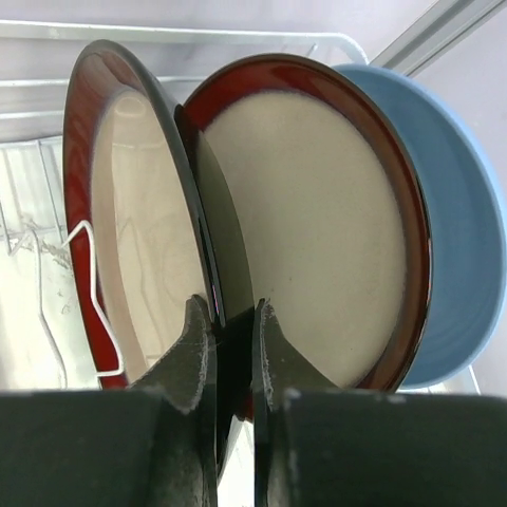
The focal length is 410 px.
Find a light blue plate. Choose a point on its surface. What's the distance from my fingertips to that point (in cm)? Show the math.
Where the fingertips would meet: pixel (237, 312), depth ≈ 14.9 cm
Light blue plate: pixel (462, 192), depth ≈ 19.4 cm
Forward = object depth − fingertip depth = 19.4 − 14.9 = 4.5 cm
Right of the fingertips ≈ 10.5 cm
Down from the fingertips ≈ -5.0 cm
Total distance = √(forward² + right² + down²) = √(4.5² + 10.5² + (-5.0)²) = 12.5 cm
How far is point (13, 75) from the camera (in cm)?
22.6
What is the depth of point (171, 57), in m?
0.267
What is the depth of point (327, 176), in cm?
19.3
